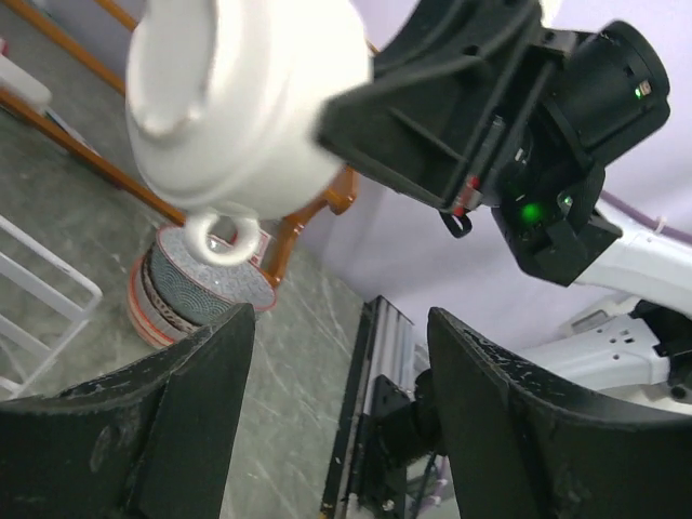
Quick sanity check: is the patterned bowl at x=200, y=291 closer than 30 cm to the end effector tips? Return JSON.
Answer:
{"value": true}
